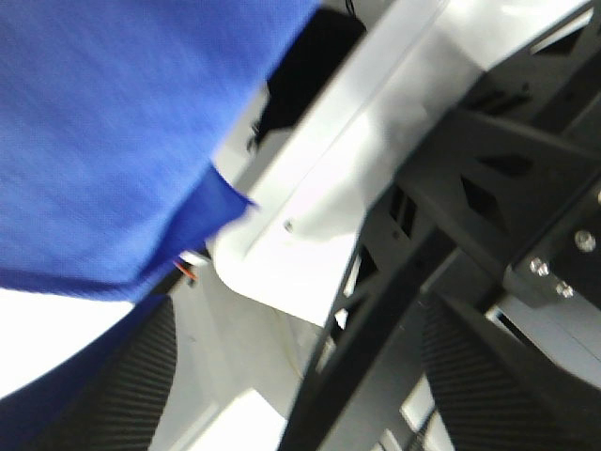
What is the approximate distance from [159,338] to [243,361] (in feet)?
2.475

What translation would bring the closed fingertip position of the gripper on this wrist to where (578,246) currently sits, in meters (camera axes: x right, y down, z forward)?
(0.149, -0.010, 0.129)

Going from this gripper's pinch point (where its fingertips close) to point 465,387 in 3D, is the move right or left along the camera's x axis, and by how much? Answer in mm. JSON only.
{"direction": "right", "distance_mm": 35}

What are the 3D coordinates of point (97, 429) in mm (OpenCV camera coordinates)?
(-33, 36, 76)

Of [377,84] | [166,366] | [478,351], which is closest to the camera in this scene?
[478,351]

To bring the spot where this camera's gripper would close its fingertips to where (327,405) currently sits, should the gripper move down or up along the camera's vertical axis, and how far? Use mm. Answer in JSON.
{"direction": "down", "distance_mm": 114}

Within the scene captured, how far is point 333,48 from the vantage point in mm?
446

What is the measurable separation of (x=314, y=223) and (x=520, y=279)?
225mm

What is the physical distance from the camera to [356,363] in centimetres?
34.2

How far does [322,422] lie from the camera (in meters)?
0.339

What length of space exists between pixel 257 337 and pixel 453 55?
0.642 m

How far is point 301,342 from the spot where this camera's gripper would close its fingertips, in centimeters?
82.3

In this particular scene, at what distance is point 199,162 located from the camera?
207 millimetres

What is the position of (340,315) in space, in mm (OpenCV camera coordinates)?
(35, 92, 389)

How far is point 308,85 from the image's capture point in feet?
1.451

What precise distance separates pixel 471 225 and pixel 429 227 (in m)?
0.059

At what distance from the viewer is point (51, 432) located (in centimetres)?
6.3

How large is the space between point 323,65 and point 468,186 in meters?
0.190

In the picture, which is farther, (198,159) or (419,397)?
(419,397)

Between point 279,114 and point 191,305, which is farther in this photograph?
point 191,305

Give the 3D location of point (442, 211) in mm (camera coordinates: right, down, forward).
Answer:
(105, 5, 338)

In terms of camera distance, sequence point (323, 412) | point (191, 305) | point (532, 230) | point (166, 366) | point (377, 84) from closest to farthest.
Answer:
point (166, 366) → point (532, 230) → point (323, 412) → point (377, 84) → point (191, 305)

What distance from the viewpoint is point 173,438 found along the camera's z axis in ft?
2.547

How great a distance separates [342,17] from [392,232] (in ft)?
0.709

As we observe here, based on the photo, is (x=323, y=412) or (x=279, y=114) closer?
(x=323, y=412)

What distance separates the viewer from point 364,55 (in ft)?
1.219

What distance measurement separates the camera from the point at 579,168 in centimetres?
25.2
